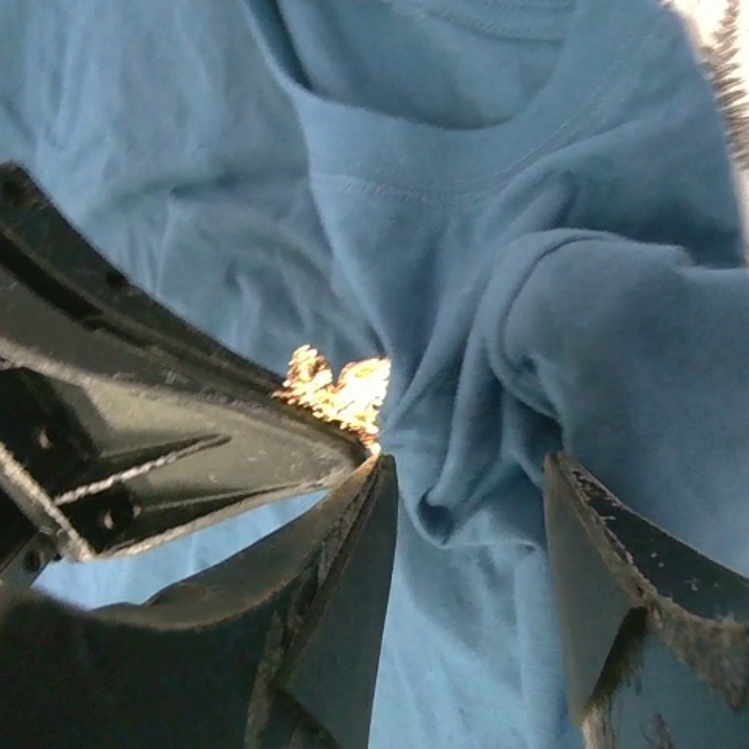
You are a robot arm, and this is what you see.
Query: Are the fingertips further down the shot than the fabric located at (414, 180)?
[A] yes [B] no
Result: [A]
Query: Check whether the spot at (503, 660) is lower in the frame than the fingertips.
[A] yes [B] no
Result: [A]
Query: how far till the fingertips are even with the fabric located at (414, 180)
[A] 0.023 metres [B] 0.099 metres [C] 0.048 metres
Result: [B]
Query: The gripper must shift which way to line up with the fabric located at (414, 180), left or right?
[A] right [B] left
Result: [B]
